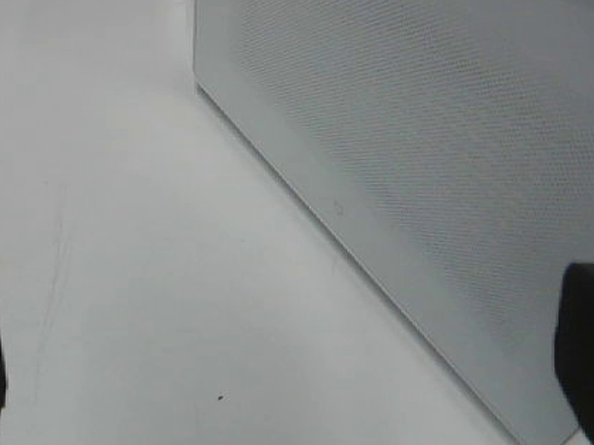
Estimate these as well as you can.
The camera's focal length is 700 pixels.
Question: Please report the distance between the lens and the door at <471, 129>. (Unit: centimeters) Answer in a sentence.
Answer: It's 28.7 centimetres away.

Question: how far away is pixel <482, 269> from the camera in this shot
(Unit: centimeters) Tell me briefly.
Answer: 32.6 centimetres from the camera.

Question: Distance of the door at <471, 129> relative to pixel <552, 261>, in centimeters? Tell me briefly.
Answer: Roughly 6.1 centimetres.

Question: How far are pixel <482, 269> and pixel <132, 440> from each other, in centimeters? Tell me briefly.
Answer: Close to 19.6 centimetres.

